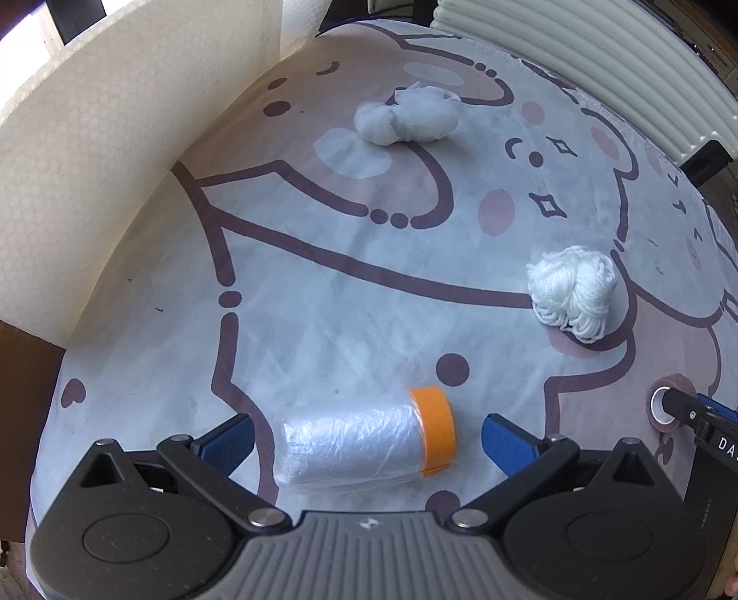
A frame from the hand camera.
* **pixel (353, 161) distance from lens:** 9.3 in
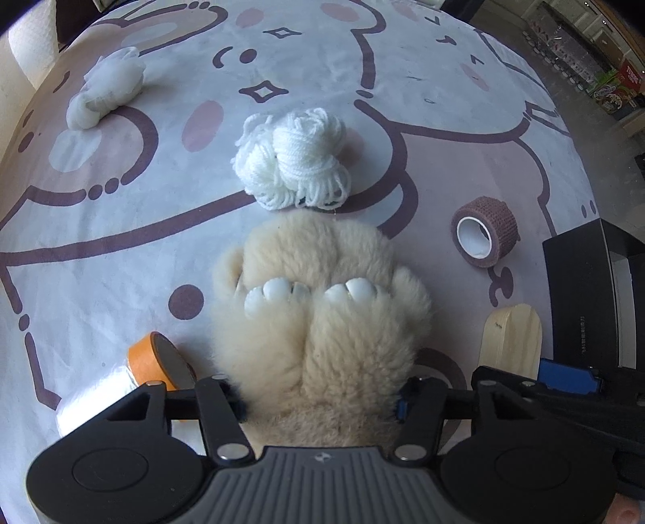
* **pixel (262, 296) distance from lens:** 4.2 in
